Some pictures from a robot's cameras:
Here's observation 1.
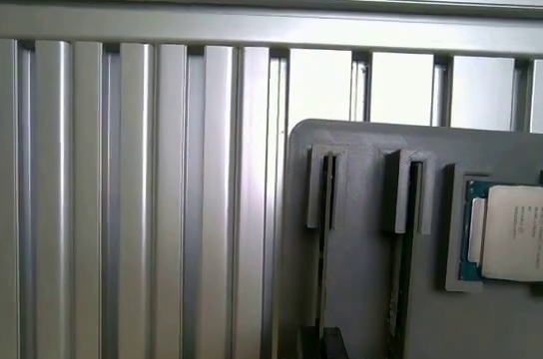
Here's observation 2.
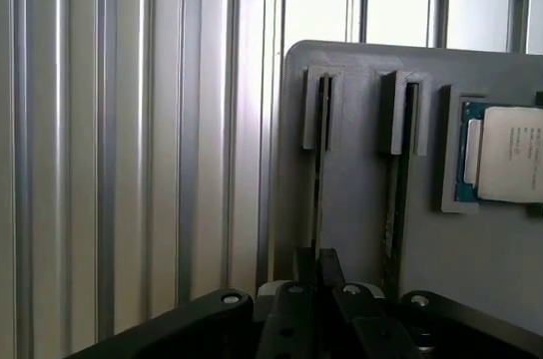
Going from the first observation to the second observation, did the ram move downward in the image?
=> no
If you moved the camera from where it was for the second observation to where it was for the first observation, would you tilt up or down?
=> up
